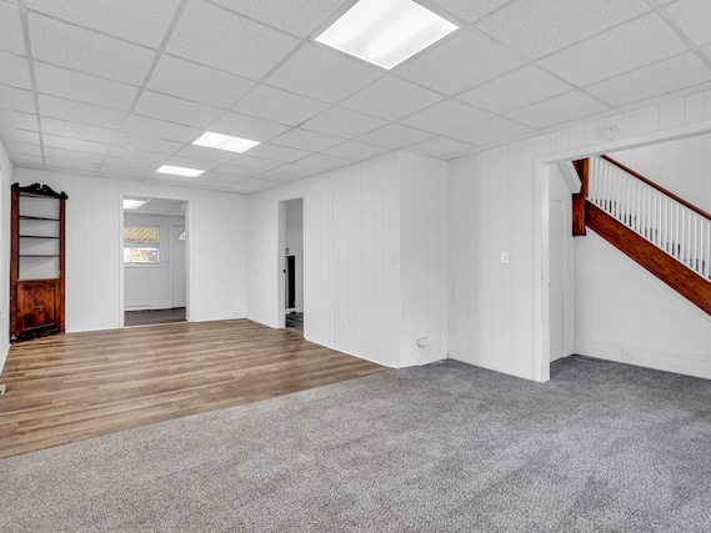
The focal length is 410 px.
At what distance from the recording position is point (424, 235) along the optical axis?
4797mm

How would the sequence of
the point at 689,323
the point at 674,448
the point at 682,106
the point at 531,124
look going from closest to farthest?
the point at 674,448, the point at 682,106, the point at 531,124, the point at 689,323

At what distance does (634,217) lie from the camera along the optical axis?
16.0 feet

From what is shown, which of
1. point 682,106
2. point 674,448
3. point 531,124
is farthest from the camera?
point 531,124

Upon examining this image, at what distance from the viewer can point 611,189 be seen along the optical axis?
5150mm

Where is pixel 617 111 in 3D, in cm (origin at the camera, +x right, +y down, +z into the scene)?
(215, -127, 340)

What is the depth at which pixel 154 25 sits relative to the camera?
2165 millimetres

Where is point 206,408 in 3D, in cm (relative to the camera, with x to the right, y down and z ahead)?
(-120, 114, 329)

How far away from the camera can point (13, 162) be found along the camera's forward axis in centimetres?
546

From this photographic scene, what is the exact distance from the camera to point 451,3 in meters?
1.99

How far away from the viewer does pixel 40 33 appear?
2240 mm

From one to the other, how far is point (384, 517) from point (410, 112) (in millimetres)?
2916

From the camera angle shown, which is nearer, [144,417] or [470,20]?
[470,20]

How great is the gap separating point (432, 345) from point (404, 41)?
11.2 ft

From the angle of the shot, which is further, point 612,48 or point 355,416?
point 355,416

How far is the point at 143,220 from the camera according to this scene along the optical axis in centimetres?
963

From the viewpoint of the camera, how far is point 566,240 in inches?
203

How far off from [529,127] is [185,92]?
2.97 m

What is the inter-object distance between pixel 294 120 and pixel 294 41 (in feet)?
4.43

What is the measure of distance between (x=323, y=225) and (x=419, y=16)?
12.6ft

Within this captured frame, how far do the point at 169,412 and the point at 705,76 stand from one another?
4513 millimetres

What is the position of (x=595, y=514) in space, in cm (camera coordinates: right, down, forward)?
(113, 117, 195)

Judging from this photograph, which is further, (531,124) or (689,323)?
(689,323)
